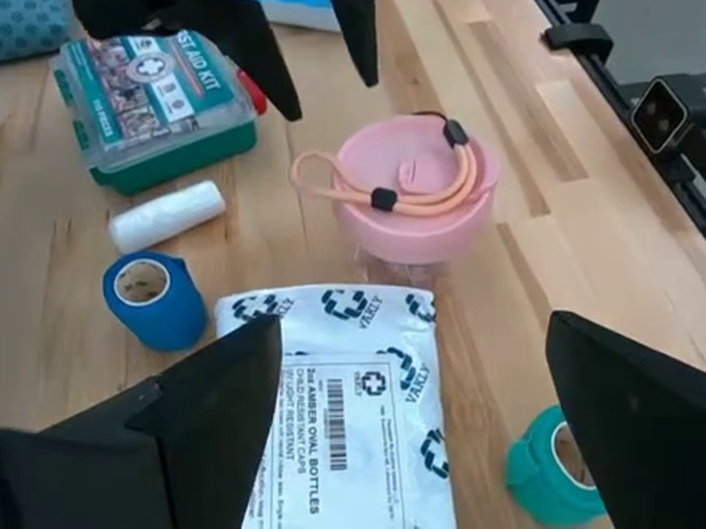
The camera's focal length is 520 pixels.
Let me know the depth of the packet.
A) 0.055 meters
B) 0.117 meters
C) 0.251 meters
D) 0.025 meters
C)
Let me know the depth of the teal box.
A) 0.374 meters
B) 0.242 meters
A)
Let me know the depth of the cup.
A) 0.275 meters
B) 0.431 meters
A)
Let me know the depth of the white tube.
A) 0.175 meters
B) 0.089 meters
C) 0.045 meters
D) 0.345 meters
D)
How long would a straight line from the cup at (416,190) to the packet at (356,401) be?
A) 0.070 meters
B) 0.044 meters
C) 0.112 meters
C)
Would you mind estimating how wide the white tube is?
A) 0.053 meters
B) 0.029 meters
B)
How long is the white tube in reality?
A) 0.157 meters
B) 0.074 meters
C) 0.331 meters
B)
